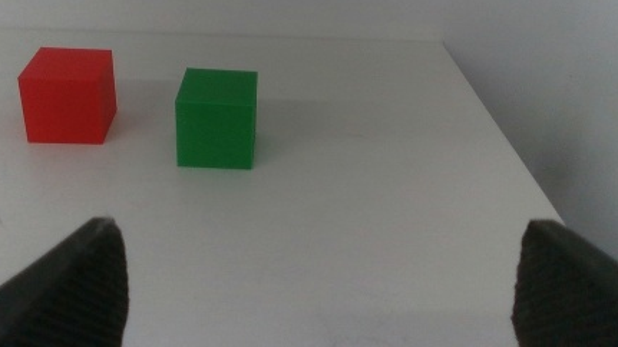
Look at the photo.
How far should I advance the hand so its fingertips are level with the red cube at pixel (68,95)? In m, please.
0.31 m

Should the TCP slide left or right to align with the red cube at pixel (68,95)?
left

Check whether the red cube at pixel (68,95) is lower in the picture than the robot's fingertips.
no

